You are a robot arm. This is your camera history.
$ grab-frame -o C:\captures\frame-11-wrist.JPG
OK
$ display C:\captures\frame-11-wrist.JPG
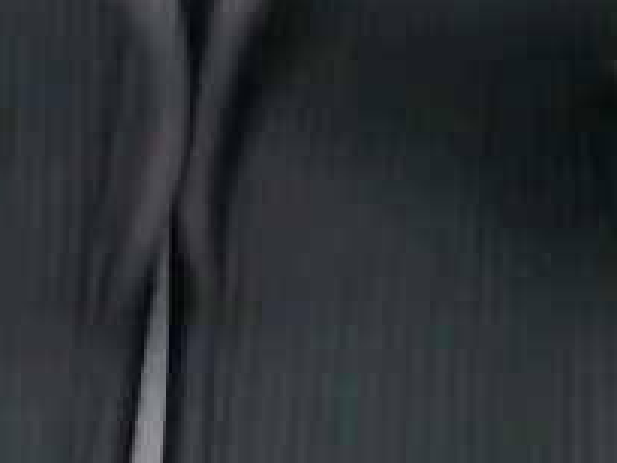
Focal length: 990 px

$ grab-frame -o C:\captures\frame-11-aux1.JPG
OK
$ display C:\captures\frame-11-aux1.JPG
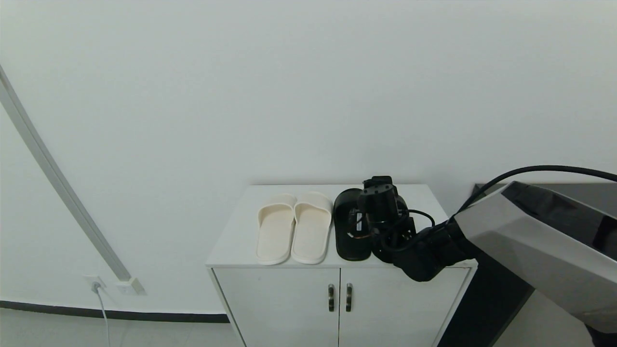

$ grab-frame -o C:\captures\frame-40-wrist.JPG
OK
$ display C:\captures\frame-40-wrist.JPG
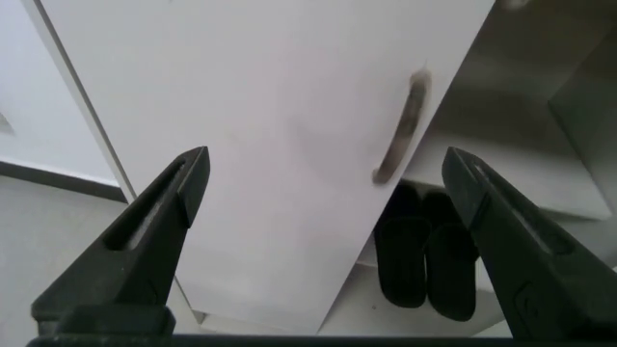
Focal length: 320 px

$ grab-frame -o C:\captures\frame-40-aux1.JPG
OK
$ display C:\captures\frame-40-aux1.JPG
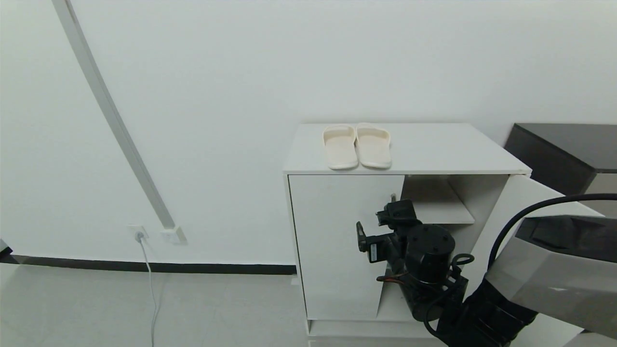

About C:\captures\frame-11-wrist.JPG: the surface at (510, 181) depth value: 15.2 centimetres
